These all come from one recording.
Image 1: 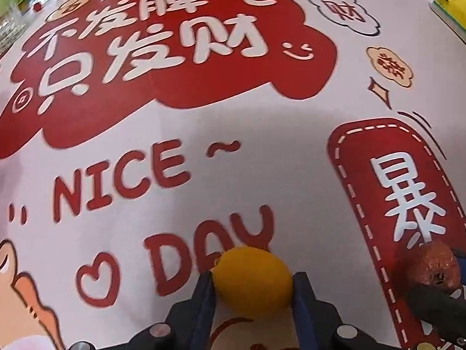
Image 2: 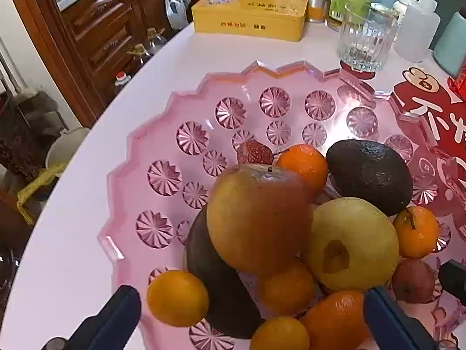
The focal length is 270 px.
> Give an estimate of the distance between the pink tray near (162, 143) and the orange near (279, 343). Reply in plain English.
Looks like 16.5 cm.
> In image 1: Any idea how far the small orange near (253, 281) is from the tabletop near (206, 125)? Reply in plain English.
The distance is about 10.2 cm.
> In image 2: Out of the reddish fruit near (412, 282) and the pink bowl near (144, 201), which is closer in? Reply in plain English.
That would be the reddish fruit.
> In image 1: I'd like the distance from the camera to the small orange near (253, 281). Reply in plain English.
The small orange near (253, 281) sits about 10.6 cm away.
